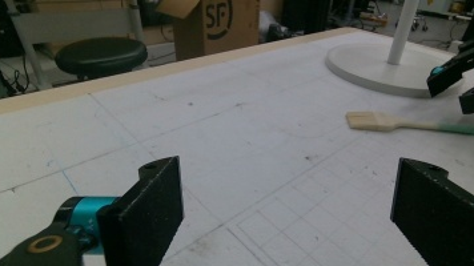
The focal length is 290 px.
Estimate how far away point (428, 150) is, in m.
0.285
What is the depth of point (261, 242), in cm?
18.7
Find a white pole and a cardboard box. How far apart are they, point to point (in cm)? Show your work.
White pole: at (405, 17), depth ≈ 42.0 cm
Cardboard box: at (215, 23), depth ≈ 166.1 cm
Difference in the image plane ≈ 74.8 cm
Depth difference = 166.1 - 42.0 = 124.1 cm
Straight-line distance = √(difference in the image plane² + depth difference²) = √(74.8² + 124.1²) = 144.9 cm
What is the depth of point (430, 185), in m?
0.085
